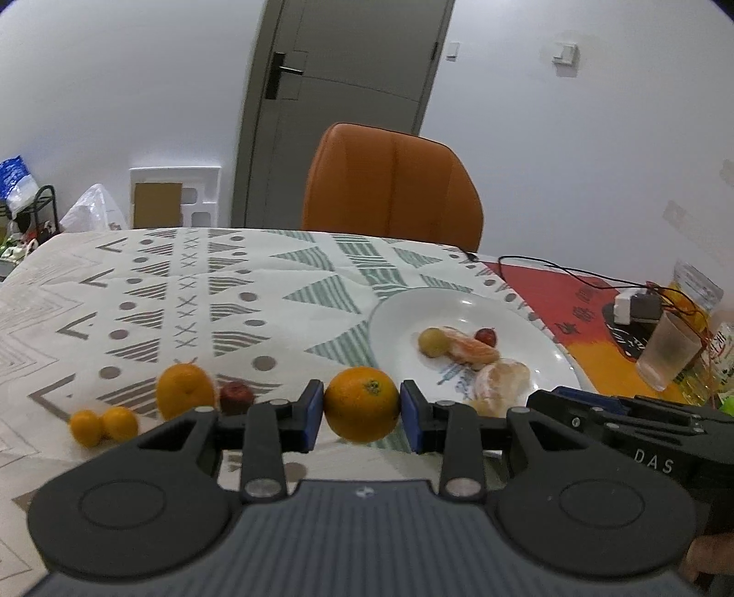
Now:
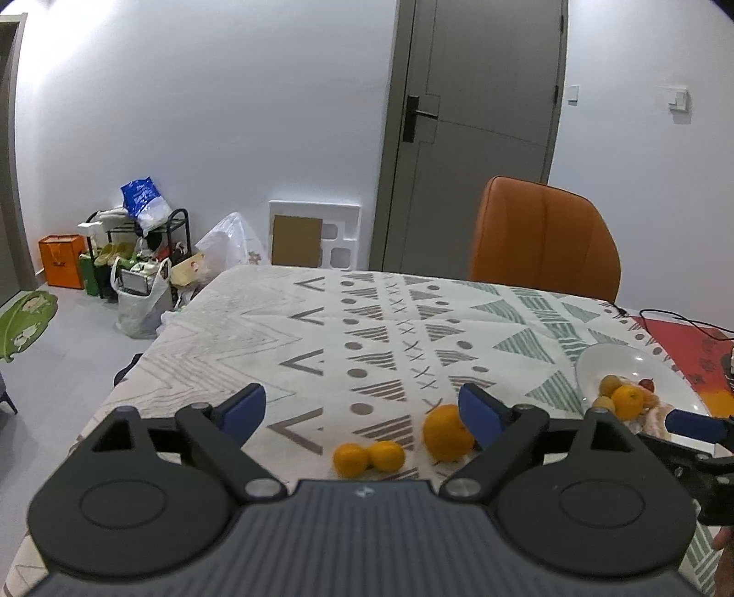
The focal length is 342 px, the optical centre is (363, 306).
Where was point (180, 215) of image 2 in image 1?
[47, 192]
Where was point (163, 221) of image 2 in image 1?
[30, 201]
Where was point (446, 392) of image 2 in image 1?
[203, 351]
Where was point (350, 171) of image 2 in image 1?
[211, 131]
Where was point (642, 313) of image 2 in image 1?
[502, 260]
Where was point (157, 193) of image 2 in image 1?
[26, 172]
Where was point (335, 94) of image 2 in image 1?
[200, 54]
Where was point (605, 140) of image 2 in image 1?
[481, 93]
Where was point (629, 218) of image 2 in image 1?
[501, 169]
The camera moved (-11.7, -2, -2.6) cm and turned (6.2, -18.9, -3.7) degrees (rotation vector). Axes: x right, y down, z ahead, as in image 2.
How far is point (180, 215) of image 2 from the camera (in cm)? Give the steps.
Match in image 1: (47, 192)
Lens distortion: too large to triangulate
Depth ≈ 159.2 cm
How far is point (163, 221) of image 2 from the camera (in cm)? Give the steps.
Match in image 1: (30, 201)
Lens distortion: too large to triangulate
Depth ≈ 147.8 cm
